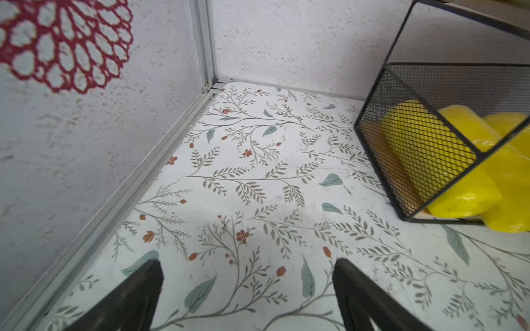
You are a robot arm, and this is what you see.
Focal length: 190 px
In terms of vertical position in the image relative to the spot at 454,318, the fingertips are further up.
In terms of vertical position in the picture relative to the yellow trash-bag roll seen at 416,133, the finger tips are further down.
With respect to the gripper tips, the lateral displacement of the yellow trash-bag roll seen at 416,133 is 17.3 cm right.
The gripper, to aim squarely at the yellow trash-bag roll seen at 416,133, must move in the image up.
